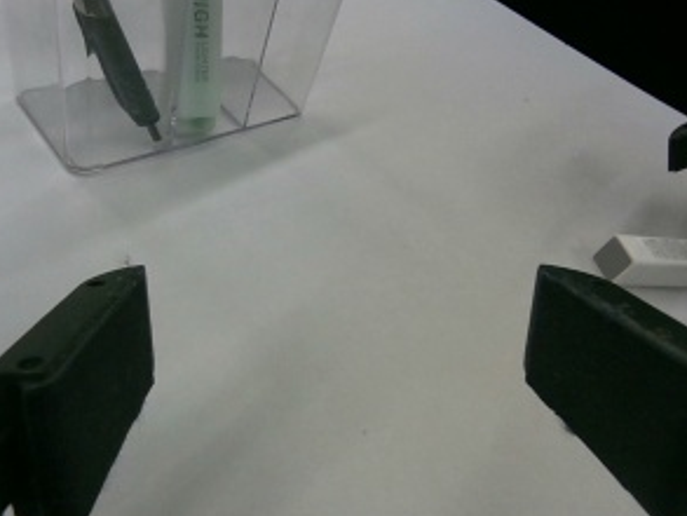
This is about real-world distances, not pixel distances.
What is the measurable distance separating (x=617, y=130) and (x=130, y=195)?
0.362 metres

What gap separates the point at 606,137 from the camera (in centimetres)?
38.3

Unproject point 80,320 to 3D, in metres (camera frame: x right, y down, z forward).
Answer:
(-0.039, 0.009, 0.073)

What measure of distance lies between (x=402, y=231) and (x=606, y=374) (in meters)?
0.159

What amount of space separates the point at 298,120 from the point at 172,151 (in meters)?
0.077

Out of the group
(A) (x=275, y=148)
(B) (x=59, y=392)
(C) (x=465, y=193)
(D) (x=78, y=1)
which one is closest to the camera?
(B) (x=59, y=392)

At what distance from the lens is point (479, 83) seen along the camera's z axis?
1.228 ft

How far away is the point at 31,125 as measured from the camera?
198 millimetres

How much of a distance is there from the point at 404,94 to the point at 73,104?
0.211 metres

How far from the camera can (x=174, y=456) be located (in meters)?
0.138

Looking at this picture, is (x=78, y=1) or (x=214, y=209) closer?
(x=78, y=1)

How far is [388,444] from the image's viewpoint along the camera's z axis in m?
0.165

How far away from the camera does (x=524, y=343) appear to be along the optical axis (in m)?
0.217

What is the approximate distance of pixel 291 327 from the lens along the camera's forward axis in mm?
181

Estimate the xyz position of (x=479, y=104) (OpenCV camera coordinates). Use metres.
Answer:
(0.091, -0.104, 0.352)

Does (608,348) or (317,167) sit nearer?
(608,348)

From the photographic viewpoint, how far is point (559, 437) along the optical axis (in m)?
0.193
